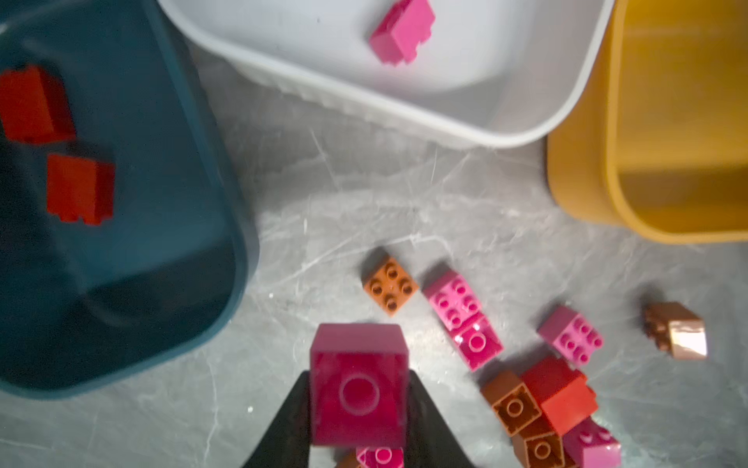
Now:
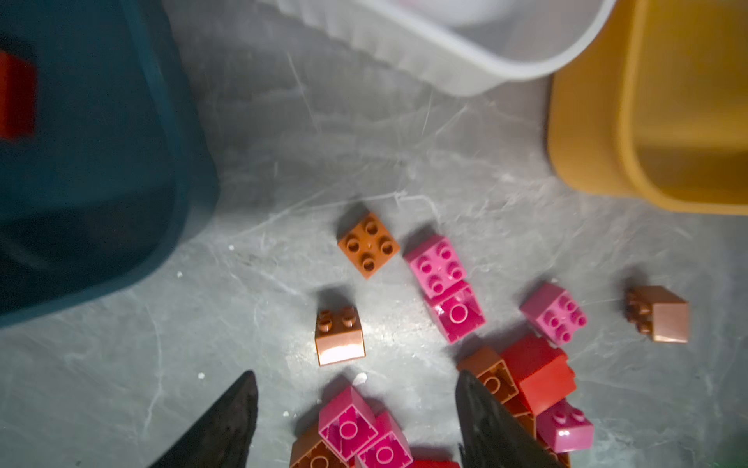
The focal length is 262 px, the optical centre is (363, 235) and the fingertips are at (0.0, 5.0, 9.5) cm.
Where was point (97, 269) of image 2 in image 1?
[164, 323]
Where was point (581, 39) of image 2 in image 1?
[560, 111]
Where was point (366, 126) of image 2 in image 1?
[381, 181]
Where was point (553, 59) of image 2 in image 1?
[536, 129]
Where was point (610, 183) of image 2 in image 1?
[607, 217]
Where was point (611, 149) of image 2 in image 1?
[603, 192]
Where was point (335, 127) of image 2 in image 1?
[354, 185]
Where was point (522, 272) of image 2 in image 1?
[536, 297]
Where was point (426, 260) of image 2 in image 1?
[443, 296]
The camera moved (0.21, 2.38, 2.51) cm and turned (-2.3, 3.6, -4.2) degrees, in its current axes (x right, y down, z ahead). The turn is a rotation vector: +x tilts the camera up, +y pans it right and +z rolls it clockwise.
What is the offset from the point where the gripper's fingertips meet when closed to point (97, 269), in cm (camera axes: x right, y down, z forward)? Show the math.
In image 1: (164, 323)
Lens distortion: small
With the camera's turn undone = (164, 323) rotated by (2.3, -3.6, 4.2) degrees = (133, 300)
Parallax in x = 133 - 97 = 36 px
Pixels from centre = 133 - 363 = -230 px
Depth = (focal length × move right - pixels from centre × move ahead) / parallax = (262 × 0.21 - (-230) × 2.51) / 36 = (55.02 - (-577.3)) / 36 = 632.32 / 36 = 17.6 cm
Right of the camera = (x - centre x) × depth / focal length = (97 - 363) × 17.6 / 262 = -17.9 cm
Down from the camera = (y - centre y) × depth / focal length = (269 - 235) × 17.6 / 262 = 2.3 cm
Offset = (right, down, depth) - fingertips = (-17.9, 2.3, 17.6) - (0.0, 5.0, 9.5) = (-17.9, -2.7, 8.1) cm
Between the fingers? no
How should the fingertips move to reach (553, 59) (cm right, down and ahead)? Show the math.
In image 1: (536, 129)
Lens distortion: small
With the camera's turn undone = (536, 129) rotated by (2.3, -3.6, 4.2) degrees = (523, 133)
Parallax in y = 133 - 59 = 74 px
Pixels from centre = 133 - 235 = -102 px
Depth = (focal length × move down - pixels from centre × move ahead) / parallax = (262 × 2.38 - (-102) × 2.51) / 74 = (623.56 - (-256.02)) / 74 = 879.58 / 74 = 11.9 cm
Right of the camera ≈ 8.7 cm
Down from the camera ≈ -7.5 cm
Offset = (right, down, depth) - fingertips = (8.7, -7.5, 11.9) - (0.0, 5.0, 9.5) = (8.7, -12.5, 2.4) cm
Between the fingers? no
